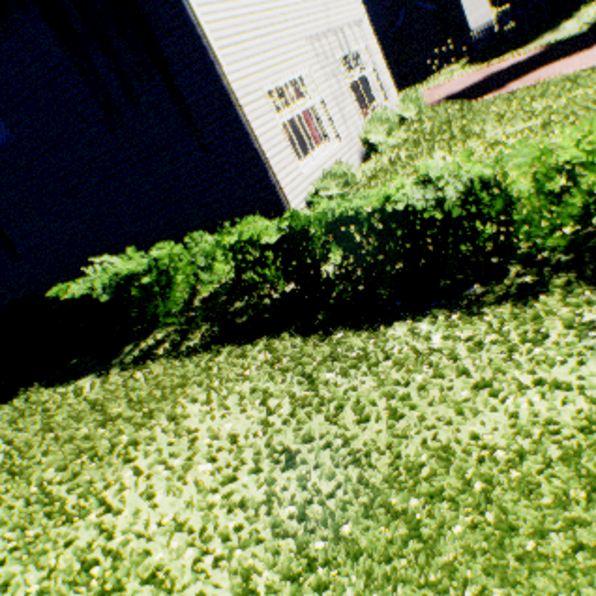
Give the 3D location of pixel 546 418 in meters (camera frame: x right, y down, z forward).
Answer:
(2.16, 1.05, 5.00)

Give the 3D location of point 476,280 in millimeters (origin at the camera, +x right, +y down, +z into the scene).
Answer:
(2506, -226, 8200)

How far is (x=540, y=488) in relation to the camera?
436 centimetres

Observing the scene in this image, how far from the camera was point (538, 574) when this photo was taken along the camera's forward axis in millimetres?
3720

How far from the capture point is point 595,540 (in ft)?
12.2

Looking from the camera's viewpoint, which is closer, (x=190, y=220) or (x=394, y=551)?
(x=394, y=551)

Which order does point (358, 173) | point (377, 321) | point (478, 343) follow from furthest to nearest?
point (358, 173) > point (377, 321) > point (478, 343)

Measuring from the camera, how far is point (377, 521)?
4661 millimetres

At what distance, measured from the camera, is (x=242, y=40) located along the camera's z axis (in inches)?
534

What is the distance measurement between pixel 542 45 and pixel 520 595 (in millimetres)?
30359

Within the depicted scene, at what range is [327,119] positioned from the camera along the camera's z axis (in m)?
16.5

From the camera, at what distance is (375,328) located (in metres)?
7.88

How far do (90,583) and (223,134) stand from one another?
10.0m

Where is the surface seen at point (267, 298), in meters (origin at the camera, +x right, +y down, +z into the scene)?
(-0.50, 0.05, 10.53)

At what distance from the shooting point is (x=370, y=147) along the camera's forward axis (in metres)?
17.5

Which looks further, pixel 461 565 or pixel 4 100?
pixel 4 100

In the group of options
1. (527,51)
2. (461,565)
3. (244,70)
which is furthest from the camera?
(527,51)

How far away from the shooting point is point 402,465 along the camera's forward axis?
521 centimetres

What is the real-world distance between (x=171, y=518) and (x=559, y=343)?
13.9 feet

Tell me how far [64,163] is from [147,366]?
25.1 feet

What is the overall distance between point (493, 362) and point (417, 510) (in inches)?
82.9

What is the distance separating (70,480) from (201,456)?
1909 mm
